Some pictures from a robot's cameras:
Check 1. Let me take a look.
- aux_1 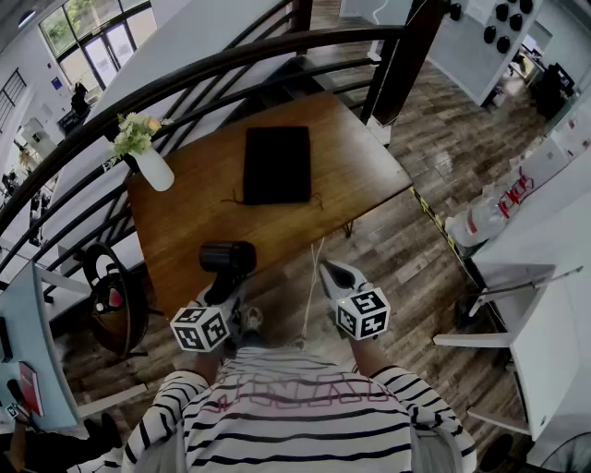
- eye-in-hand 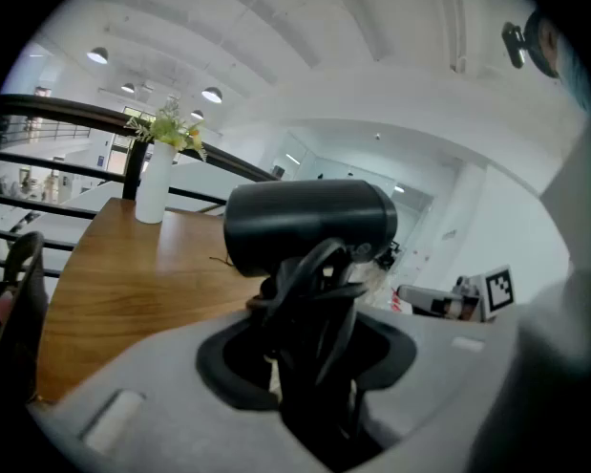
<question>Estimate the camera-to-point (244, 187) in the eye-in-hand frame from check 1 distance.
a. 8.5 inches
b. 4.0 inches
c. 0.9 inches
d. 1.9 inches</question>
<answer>b</answer>
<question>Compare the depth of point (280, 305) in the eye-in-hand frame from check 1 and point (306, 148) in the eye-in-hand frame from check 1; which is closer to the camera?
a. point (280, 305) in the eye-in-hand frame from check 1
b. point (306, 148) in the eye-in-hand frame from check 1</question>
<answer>a</answer>
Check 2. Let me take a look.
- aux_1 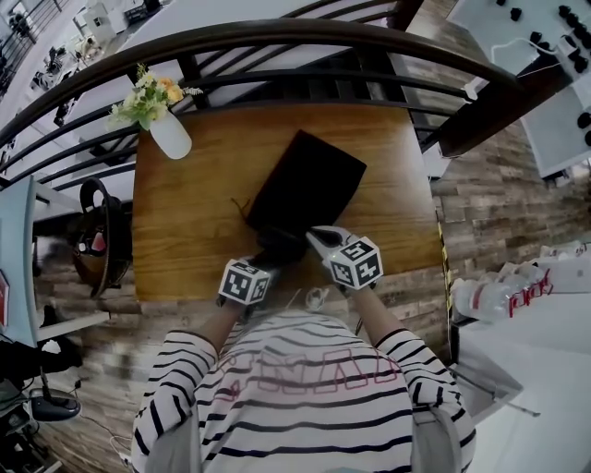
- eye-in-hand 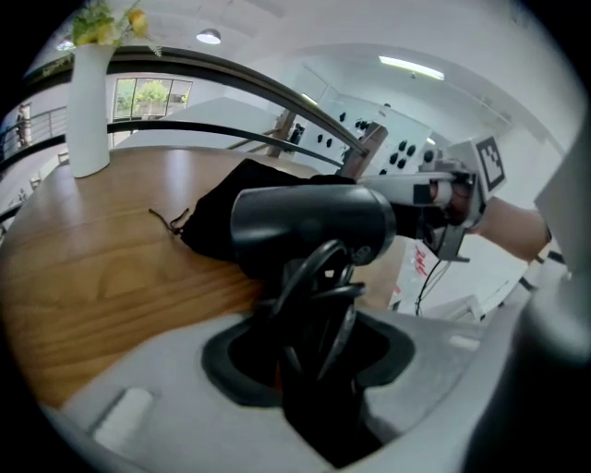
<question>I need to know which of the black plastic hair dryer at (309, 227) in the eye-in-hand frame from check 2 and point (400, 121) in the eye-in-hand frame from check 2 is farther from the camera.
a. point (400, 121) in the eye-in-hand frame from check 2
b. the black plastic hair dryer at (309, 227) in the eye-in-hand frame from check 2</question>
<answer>a</answer>
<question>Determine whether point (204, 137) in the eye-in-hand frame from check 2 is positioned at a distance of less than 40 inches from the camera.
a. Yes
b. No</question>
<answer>b</answer>
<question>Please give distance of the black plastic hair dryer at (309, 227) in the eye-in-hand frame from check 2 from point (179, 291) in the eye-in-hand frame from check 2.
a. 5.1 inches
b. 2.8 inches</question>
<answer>a</answer>
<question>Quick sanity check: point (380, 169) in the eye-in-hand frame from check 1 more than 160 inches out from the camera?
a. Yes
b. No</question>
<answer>b</answer>
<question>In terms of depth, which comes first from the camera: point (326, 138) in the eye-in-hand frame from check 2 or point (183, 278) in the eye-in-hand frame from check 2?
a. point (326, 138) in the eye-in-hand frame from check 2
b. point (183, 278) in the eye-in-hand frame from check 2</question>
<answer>b</answer>
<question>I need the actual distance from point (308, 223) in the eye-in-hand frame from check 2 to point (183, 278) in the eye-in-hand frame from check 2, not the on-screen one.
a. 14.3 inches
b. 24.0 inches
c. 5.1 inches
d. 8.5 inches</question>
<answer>c</answer>
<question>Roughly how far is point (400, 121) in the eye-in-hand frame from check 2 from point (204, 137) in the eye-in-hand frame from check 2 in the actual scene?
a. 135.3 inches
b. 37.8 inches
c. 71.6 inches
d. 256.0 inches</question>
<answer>a</answer>
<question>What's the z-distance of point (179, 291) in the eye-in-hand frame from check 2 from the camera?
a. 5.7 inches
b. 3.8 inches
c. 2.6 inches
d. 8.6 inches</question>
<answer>b</answer>
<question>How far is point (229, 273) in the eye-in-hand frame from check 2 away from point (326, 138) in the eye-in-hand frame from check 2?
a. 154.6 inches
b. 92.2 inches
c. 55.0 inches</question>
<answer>a</answer>
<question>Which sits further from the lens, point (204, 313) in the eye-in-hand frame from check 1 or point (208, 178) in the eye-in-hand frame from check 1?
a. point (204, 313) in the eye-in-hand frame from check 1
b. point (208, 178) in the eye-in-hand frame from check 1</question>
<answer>b</answer>
